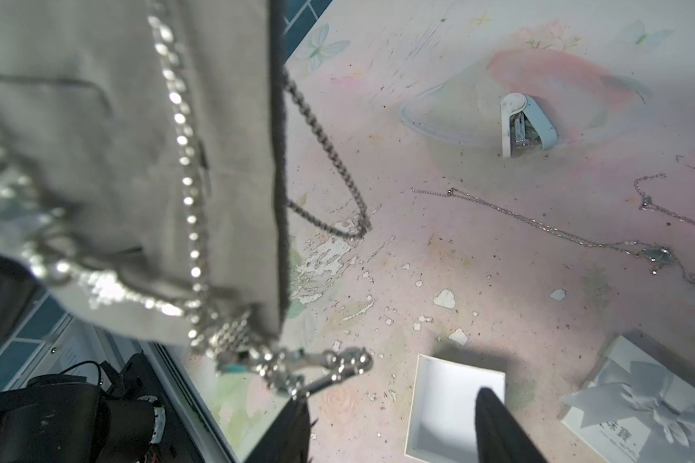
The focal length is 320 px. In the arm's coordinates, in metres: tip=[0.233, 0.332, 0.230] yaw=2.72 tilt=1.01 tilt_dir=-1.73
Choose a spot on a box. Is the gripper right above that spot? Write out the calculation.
Box: at (456, 413)
Where the gripper would land: (481, 406)
Error right in the picture ≈ -0.021 m
Error up in the picture ≈ -0.005 m
Picture right, in the arm's axes = (cos(yaw), sin(yaw)) = (cos(2.72), sin(2.72)) = (-0.912, 0.409)
Picture up, in the arm's axes = (-sin(yaw), cos(yaw)) = (-0.409, -0.912)
Move = error right × picture right + error up × picture up = -0.021 × (-0.912, 0.409) + (-0.005) × (-0.409, -0.912) = (0.021, -0.004) m
Target = tip + move = (0.233, 0.332) + (0.021, -0.004) = (0.254, 0.328) m
Length of the move = √(0.021² + (-0.004)²) = 0.021 m
Lined up (within 0.02 m)? 0.021 ≥ 0.02, so no
